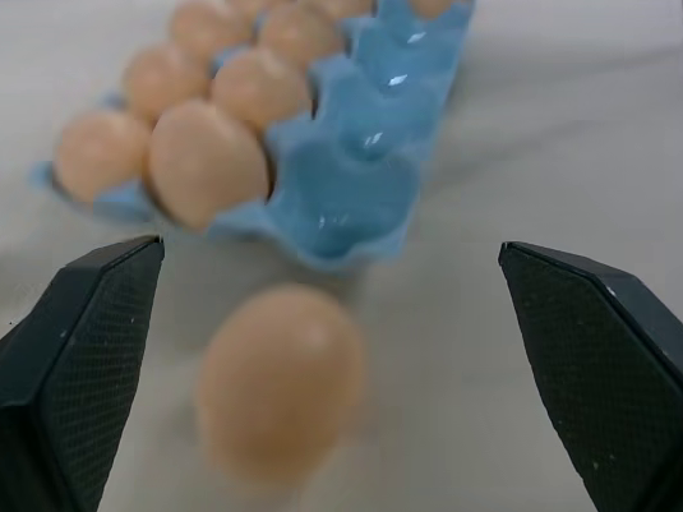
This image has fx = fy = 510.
Question: An arrow drawn on the photo from the tan egg near (208, 158) to the outer egg near (102, 146) points which way horizontally, left or right?
Answer: left

Question: Should I advise someone starting from the outer egg near (102, 146) to search to the left in the image for the tan egg near (208, 158)?
Answer: no

